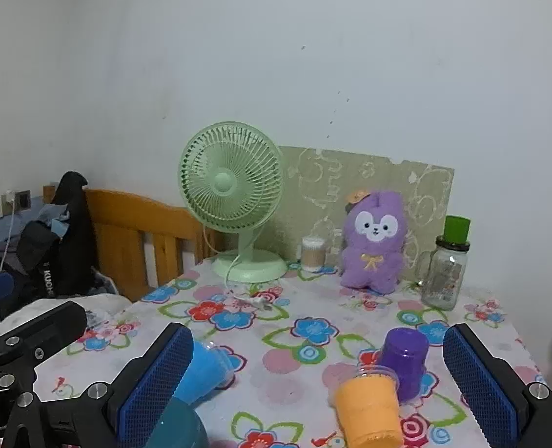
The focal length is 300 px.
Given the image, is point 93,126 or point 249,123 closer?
point 249,123

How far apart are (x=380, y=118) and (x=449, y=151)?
0.17 m

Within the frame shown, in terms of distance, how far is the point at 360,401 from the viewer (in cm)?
23.5

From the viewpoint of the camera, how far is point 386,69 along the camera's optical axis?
59.0cm

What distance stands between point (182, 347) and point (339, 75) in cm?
68.3

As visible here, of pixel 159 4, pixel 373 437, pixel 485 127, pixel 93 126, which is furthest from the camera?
pixel 93 126

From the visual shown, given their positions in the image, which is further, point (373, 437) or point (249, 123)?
point (249, 123)

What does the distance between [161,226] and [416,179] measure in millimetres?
692

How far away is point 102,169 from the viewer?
0.94 metres

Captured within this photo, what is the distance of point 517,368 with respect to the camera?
0.31 m

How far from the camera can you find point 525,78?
1.533ft

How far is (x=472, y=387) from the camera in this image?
0.07 m

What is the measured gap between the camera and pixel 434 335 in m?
0.43

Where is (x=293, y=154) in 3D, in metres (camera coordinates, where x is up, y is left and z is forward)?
(0.166, -0.040, 0.706)

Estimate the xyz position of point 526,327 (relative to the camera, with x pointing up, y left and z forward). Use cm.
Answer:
(-27.7, -66.9, 56.4)

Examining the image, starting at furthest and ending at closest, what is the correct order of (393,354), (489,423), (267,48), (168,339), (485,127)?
1. (267,48)
2. (485,127)
3. (393,354)
4. (168,339)
5. (489,423)

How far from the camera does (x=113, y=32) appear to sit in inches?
32.65

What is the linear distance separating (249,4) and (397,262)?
30.03 inches

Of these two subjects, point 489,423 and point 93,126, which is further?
point 93,126

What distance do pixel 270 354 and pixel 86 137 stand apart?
1.05 metres

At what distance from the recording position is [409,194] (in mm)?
630

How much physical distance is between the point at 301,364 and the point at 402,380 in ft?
0.46

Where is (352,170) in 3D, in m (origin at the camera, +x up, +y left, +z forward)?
(0.123, -0.172, 0.666)
